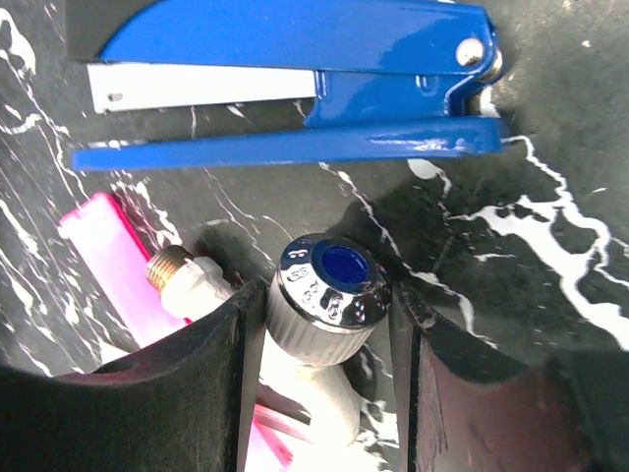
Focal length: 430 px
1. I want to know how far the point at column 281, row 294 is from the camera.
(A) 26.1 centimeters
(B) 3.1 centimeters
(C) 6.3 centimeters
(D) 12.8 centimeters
(D)
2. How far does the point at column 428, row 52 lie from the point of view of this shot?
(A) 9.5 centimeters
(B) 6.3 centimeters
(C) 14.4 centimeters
(A)
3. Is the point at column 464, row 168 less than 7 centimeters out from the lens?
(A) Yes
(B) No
(B)
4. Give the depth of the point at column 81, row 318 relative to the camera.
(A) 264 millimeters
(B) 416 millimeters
(A)
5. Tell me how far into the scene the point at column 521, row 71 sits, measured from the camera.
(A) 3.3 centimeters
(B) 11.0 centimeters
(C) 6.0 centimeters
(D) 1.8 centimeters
(B)
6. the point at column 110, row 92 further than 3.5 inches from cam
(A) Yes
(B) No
(A)
